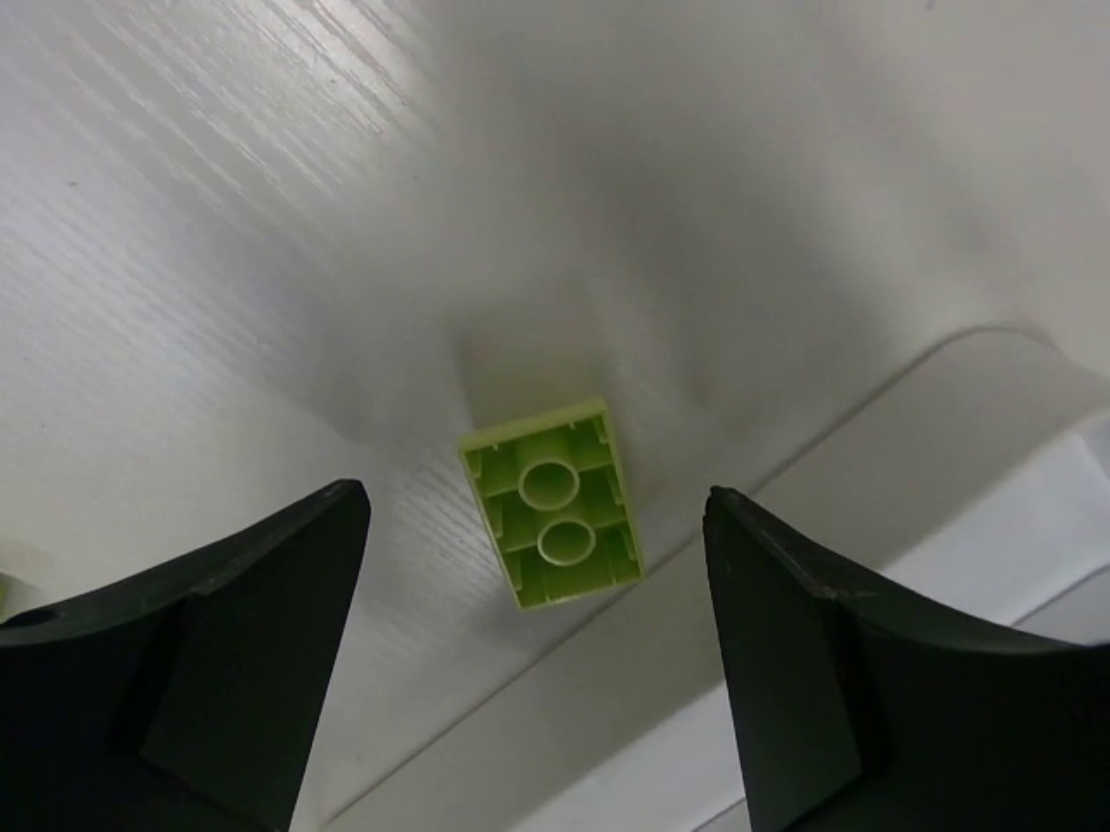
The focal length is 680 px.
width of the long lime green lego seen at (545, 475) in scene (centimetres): 3.1
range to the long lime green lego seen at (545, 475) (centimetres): 14.8
